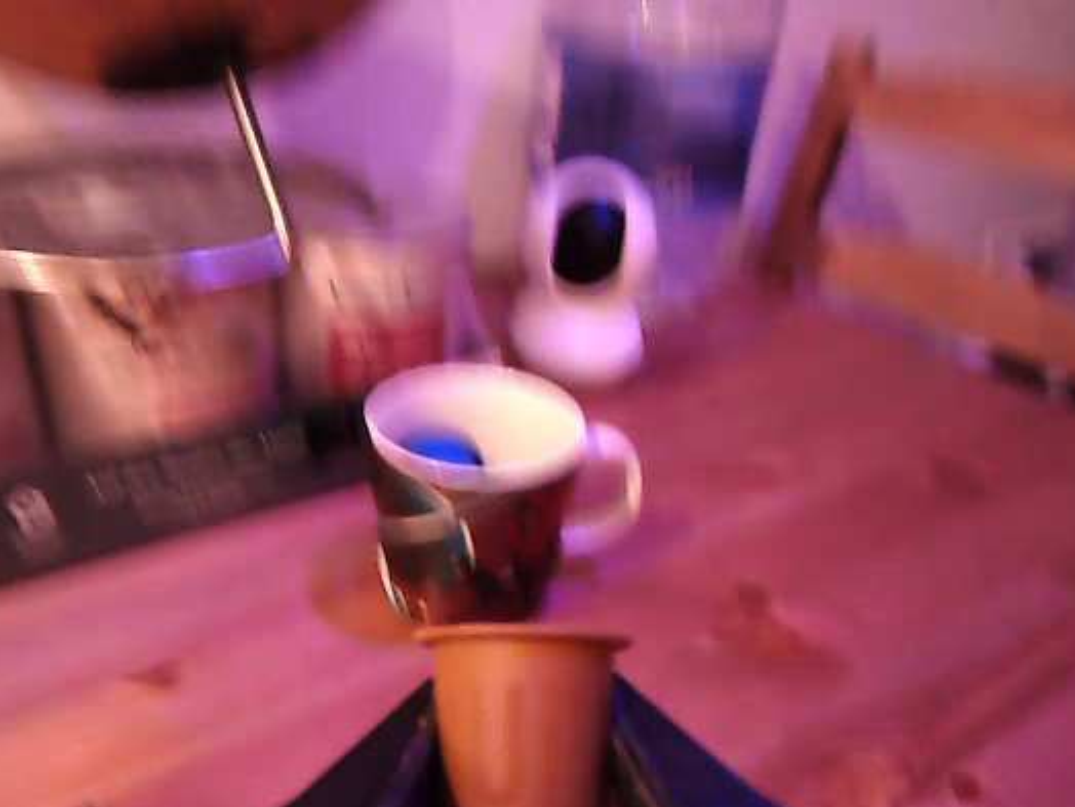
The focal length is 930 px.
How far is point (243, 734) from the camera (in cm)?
30.8
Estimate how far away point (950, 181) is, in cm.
91.2
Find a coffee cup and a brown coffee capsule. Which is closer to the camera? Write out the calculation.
Coffee cup: at (481, 504), depth ≈ 31.3 cm
Brown coffee capsule: at (520, 744), depth ≈ 10.5 cm
Compare the depths: 10.5 < 31.3
Closer: brown coffee capsule
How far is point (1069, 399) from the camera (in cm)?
57.9
